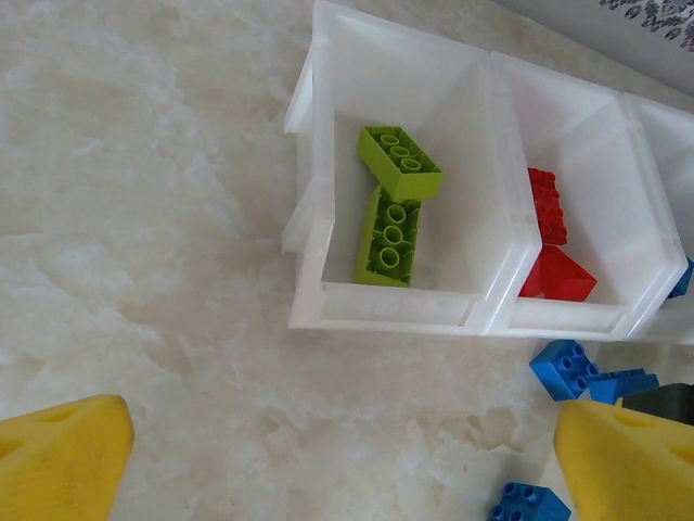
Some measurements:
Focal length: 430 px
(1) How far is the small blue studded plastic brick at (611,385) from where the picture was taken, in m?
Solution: 0.282 m
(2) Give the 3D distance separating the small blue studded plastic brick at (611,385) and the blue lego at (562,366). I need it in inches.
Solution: 1.3 in
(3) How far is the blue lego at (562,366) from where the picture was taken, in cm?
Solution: 28.4 cm
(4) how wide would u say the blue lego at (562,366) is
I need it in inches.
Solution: 1.4 in
